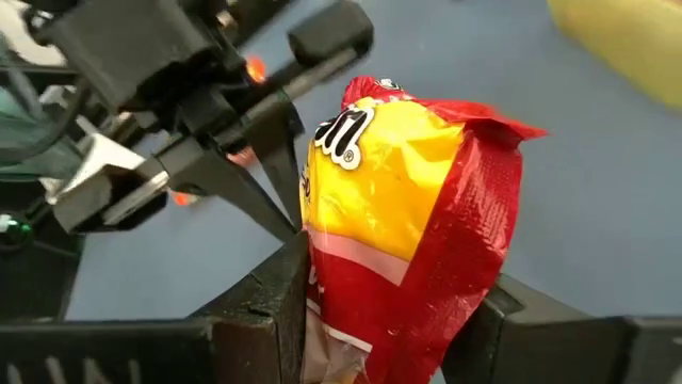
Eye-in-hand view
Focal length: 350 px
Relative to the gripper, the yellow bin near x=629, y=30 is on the right.
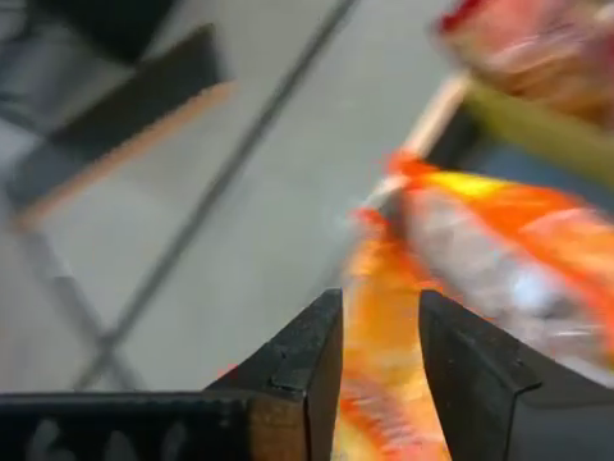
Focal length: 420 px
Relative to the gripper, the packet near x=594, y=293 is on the right.
